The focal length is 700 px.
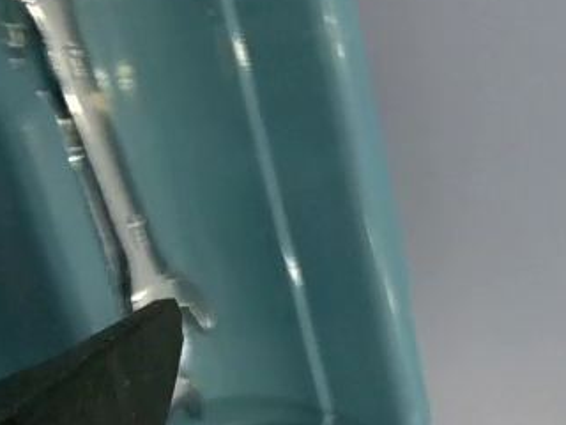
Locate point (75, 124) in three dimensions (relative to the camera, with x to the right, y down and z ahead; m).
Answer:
(-0.073, -0.032, 0.264)

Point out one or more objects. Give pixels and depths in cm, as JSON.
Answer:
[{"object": "silver wrenches", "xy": [89, 130], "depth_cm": 26.7}]

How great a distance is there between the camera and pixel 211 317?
0.966ft

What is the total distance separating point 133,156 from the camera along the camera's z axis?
0.277m

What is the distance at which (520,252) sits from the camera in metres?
0.329

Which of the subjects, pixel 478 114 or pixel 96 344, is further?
pixel 478 114

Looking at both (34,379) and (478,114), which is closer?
(34,379)

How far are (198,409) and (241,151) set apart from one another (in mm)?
111

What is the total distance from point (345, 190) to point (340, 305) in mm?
53

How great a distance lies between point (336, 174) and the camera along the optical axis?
0.928 feet

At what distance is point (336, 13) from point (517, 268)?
157 mm

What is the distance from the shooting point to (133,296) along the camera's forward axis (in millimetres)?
275

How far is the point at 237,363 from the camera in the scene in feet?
1.004

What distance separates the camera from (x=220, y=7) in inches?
10.97

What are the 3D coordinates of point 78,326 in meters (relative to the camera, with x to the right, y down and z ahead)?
(-0.053, 0.030, 0.193)

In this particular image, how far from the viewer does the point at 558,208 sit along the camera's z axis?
12.27 inches

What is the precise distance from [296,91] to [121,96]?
0.216 feet

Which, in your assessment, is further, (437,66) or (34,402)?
(437,66)
